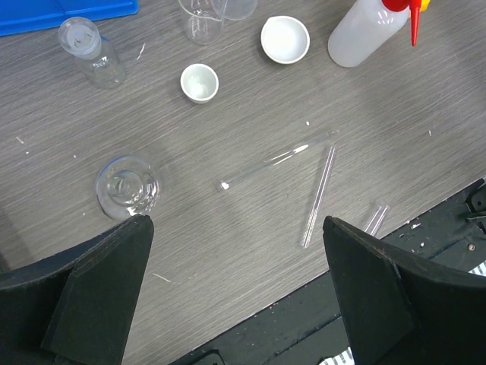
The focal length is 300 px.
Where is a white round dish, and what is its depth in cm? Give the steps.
Position in the image: (285, 39)
Edges: (260, 39), (309, 39)
Span in the image = 309 - 260 = 49 px
True span: about 6.5 cm
Distance = focal length * true span / span in the image = 300 * 6.5 / 49 = 39.8 cm
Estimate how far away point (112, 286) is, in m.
0.103
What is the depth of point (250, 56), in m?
0.404
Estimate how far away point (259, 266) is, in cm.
39.2
